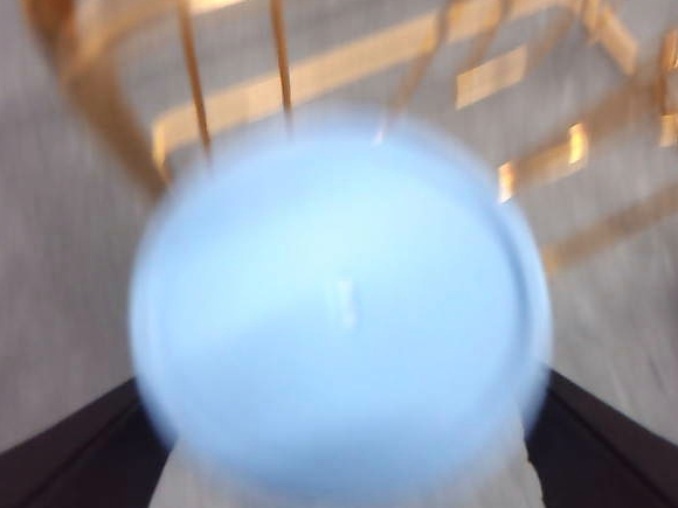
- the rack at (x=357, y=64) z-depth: 0.255 metres
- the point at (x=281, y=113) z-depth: 0.245 metres
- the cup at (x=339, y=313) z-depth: 0.074 metres
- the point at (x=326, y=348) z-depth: 0.073 metres
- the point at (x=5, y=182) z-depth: 0.225 metres
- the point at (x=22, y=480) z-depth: 0.077 metres
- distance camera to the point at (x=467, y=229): 0.079 metres
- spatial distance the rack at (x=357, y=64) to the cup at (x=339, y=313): 0.207 metres
